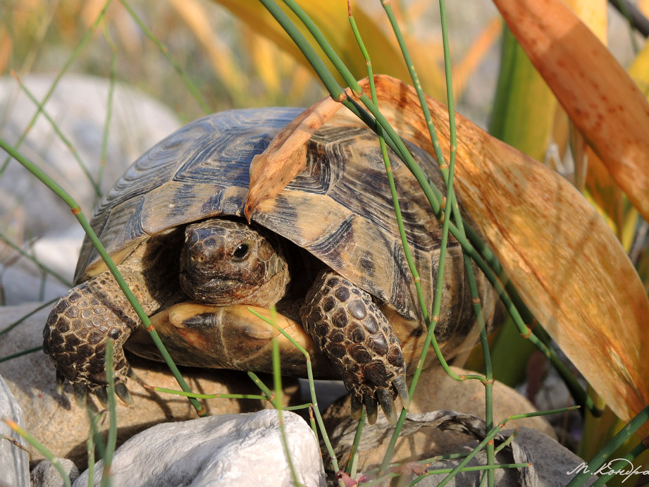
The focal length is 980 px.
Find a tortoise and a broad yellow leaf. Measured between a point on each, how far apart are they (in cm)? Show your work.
Tortoise: at (267, 256), depth ≈ 30.8 cm
Broad yellow leaf: at (311, 3), depth ≈ 37.1 cm
Offset across the image ≈ 9.3 cm
Depth offset = 37.1 - 30.8 = 6.3 cm
Distance = sqrt(offset across the image^2 + depth offset^2) = sqrt(9.3^2 + 6.3^2) = 11.2 cm
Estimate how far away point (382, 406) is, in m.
0.288
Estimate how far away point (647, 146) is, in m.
0.304
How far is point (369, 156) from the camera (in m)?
0.323
